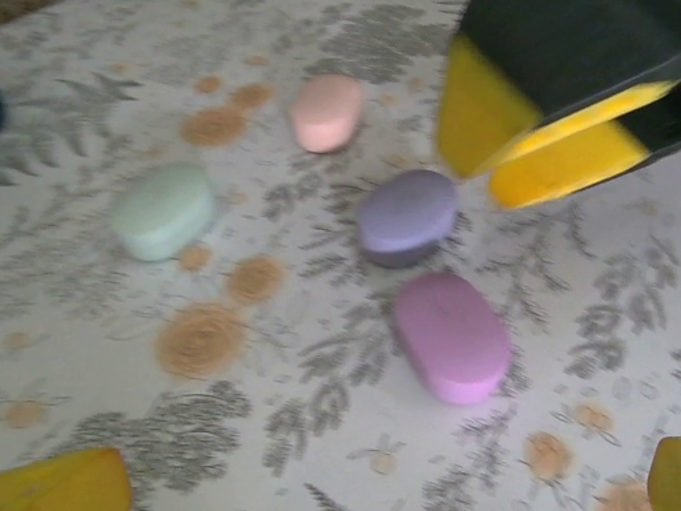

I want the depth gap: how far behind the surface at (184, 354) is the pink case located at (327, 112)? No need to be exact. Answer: By about 79 mm.
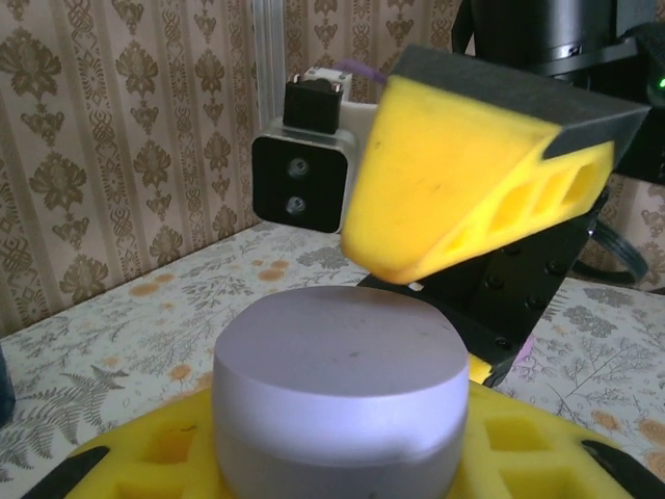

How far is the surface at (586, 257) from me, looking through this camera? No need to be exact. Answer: I'd estimate 653 mm.
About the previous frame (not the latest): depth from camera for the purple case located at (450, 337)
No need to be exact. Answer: Its depth is about 209 mm.
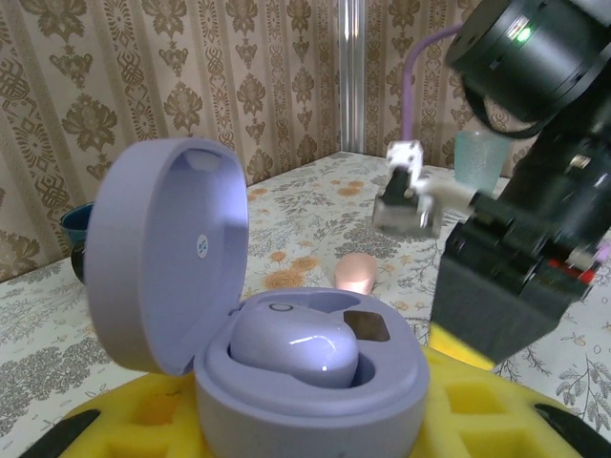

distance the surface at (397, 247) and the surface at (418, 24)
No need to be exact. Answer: They're about 511 mm apart.
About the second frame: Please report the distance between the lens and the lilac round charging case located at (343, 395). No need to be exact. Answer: It's 51 mm away.
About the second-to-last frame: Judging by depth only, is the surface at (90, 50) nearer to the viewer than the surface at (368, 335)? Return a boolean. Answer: False
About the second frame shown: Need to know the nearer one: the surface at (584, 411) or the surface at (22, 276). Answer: Going with the surface at (584, 411).
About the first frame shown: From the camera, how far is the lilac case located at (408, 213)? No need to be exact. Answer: I'd say 257 mm.
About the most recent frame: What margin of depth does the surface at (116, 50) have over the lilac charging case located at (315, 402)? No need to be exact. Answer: The surface at (116, 50) is 442 mm farther back.
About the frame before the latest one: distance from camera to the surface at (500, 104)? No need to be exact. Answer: Roughly 72 mm from the viewpoint.
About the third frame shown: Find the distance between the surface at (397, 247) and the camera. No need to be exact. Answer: Its depth is about 470 mm.
